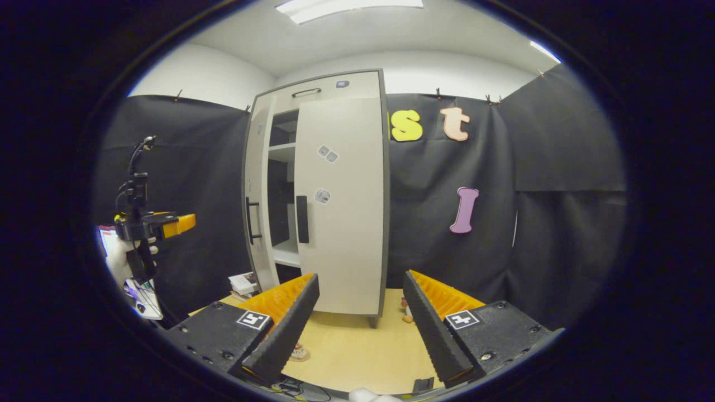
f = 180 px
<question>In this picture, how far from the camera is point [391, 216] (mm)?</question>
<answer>approx. 1029 millimetres</answer>
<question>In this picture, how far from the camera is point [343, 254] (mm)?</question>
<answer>approx. 493 millimetres</answer>
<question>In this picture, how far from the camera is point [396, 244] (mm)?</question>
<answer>approx. 1026 millimetres</answer>
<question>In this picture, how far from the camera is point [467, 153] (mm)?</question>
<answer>approx. 879 millimetres</answer>
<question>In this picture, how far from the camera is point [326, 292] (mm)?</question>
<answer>approx. 516 millimetres</answer>
